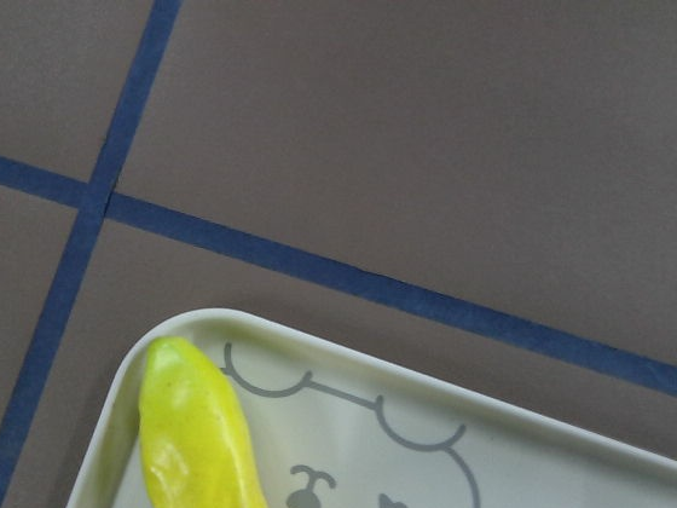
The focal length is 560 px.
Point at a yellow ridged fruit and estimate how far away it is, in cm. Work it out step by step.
Location: (200, 472)
Endpoints: (145, 480), (251, 451)
Apparent span = √((251 − 145)² + (480 − 451)²) = 110 px
Real span ≈ 3.1 cm
Depth = focal length × real span / apparent span = 560 × 3.1 / 110 = 15.8 cm
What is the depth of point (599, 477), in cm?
18.6
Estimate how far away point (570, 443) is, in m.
0.185
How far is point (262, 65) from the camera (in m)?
0.205
